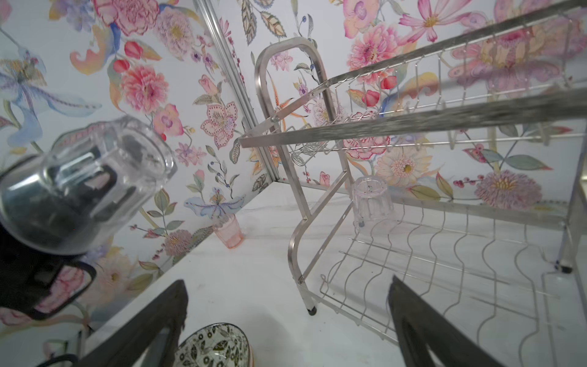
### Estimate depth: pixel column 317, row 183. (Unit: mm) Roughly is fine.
796 mm.

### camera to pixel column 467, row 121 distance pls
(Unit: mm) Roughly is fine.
103 mm.

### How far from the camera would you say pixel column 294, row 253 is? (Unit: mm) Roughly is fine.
340 mm.

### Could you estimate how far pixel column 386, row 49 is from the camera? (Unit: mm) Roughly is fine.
439 mm.

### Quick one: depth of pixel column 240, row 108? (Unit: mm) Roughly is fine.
835 mm.

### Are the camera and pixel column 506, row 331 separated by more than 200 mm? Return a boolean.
True

